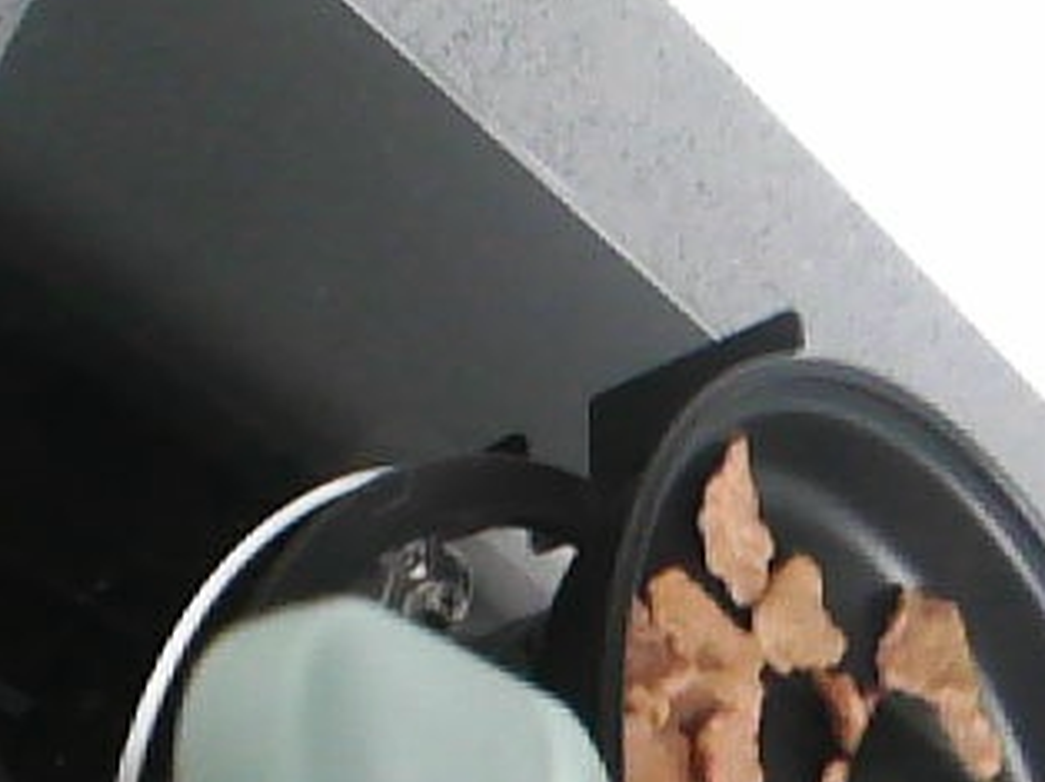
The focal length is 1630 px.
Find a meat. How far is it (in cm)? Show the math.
Position in the image: (733, 537)
Edges: (717, 469), (753, 604)
Apparent size = √((753 − 717)² + (604 − 469)²) = 140 px
True size ≈ 2.2 cm
Depth = focal length × true size / apparent size = 1630 × 2.2 / 140 = 25.6 cm
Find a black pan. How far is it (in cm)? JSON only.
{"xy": [876, 487], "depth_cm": 28.3}
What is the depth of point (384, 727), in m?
0.119
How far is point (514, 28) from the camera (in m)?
0.391
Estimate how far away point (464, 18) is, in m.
0.377
